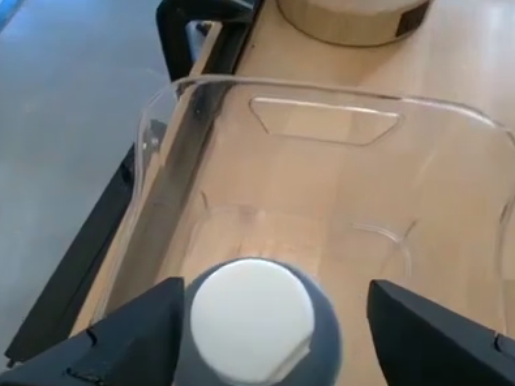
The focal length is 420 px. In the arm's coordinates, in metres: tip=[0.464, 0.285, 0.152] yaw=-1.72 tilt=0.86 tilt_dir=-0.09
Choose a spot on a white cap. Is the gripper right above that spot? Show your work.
White cap: at (258, 330)
Where the gripper would land: (275, 296)
Error right in the picture ~ -0.004 m
Error up in the picture ~ -0.013 m
Picture right, in the arm's axes = (cos(yaw), sin(yaw)) = (cos(-1.72), sin(-1.72)) = (-0.149, -0.989)
Picture up, in the arm's axes = (-sin(yaw), cos(yaw)) = (0.989, -0.149)
Move = error right * picture right + error up * picture up = -0.004 * (-0.149, -0.989) + (-0.013) * (0.989, -0.149) = (-0.012, 0.006) m
Target = tip + move = (0.464, 0.285) + (-0.012, 0.006) = (0.452, 0.291) m
Length of the move = sqrt((-0.012)**2 + 0.006**2) = 0.013 m
Lined up (within 0.02 m)? 0.013 < 0.02, so yes
